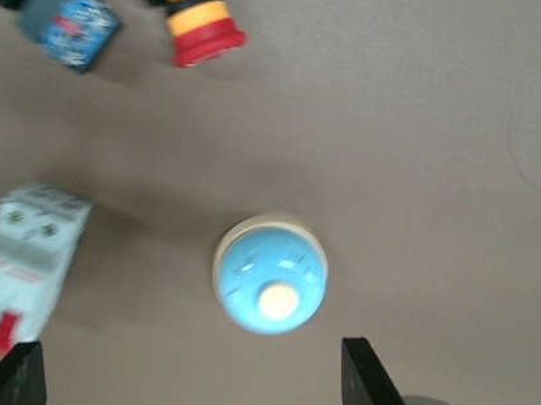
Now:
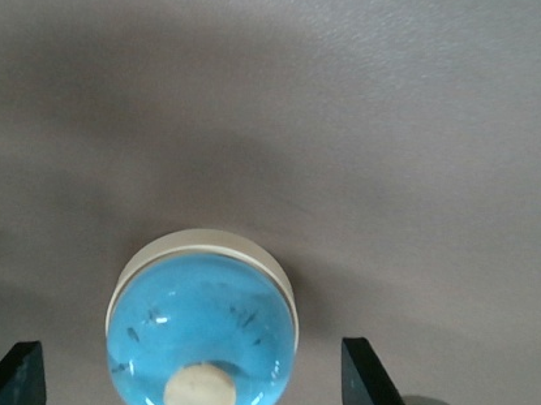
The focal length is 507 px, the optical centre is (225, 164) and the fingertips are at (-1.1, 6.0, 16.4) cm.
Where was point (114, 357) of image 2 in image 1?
[225, 287]
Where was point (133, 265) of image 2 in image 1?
[231, 236]
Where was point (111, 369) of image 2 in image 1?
[223, 295]
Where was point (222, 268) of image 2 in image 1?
[283, 234]
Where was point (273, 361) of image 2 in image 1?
[315, 281]
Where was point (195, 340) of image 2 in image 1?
[272, 271]
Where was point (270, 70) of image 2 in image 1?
[301, 123]
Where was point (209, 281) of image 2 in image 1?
[277, 241]
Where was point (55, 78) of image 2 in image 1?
[181, 134]
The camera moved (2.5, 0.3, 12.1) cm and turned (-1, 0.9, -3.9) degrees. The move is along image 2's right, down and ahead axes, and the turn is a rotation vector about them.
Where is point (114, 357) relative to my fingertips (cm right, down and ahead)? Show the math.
In image 1: (225, 287)
Lens distortion: small
Corrected for the turn = (225, 287) rotated by (1, -0.9, 3.9) degrees = (209, 277)
Shift in x = 209 − 114 = 95 px
Pixels from centre = 209 − 225 = -16 px
Depth = (focal length × move right − pixels from centre × move ahead) ÷ shift = (507 × 2.5 − (-16) × 12.1) ÷ 95 = (1267.5 − (-193.6)) ÷ 95 = 1461.1 ÷ 95 = 15.4 cm
Right of the camera = (x − centre x) × depth ÷ focal length = (114 − 225) × 15.4 ÷ 507 = -3.4 cm
Down from the camera = (y − centre y) × depth ÷ focal length = (357 − 164) × 15.4 ÷ 507 = 5.9 cm
From the fingertips = (right, down, depth) − fingertips = (-3.4, 5.9, 15.4) − (-1.1, 6.0, 16.4) = (-2.3, -0.1, -1.0) cm
Between the fingers? maybe
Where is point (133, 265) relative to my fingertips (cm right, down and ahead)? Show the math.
In image 1: (231, 236)
Lens distortion: small
Corrected for the turn = (231, 236) rotated by (1, -0.9, 3.9) degrees = (218, 227)
Shift in x = 218 − 133 = 85 px
Pixels from centre = 218 − 225 = -7 px
Depth = (focal length × move right − pixels from centre × move ahead) ÷ shift = (507 × 2.5 − (-7) × 12.1) ÷ 85 = (1267.5 − (-84.7)) ÷ 85 = 1352.2 ÷ 85 = 15.9 cm
Right of the camera = (x − centre x) × depth ÷ focal length = (133 − 225) × 15.9 ÷ 507 = -2.9 cm
Down from the camera = (y − centre y) × depth ÷ focal length = (265 − 164) × 15.9 ÷ 507 = 3.2 cm
From the fingertips = (right, down, depth) − fingertips = (-2.9, 3.2, 15.9) − (-1.1, 6.0, 16.4) = (-1.8, -2.8, -0.5) cm
Between the fingers? no
